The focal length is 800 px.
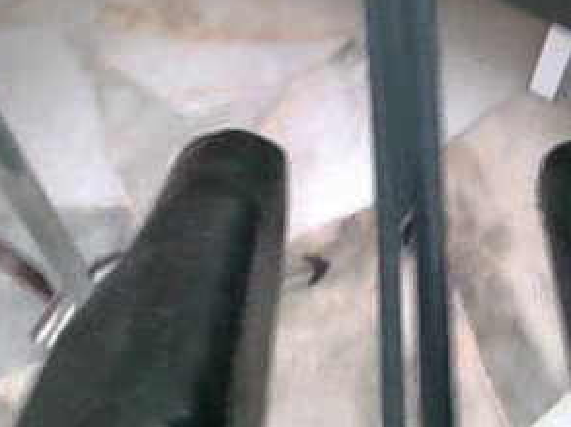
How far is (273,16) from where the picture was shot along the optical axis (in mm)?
1059

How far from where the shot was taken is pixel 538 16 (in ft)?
2.537

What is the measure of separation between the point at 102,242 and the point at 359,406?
33.9 centimetres

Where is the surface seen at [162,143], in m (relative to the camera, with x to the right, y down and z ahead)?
(-0.146, -0.086, 0.977)

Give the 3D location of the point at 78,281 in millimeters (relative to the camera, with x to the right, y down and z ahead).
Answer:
(-135, 44, 551)

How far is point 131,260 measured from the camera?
7.2 centimetres

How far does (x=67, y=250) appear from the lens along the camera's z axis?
0.529 m

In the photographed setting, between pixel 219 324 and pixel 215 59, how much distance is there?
993mm

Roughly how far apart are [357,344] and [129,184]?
328 millimetres

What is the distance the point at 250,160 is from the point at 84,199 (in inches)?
34.98

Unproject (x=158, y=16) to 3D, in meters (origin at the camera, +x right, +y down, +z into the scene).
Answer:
(-0.170, -0.268, 1.074)

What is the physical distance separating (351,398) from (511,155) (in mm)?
342

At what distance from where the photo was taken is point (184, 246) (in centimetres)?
7.1

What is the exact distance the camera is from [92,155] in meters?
0.978

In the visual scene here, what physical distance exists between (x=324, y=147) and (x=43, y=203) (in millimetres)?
505

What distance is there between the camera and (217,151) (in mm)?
93

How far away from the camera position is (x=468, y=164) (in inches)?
36.56

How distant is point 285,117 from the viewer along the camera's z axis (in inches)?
38.60
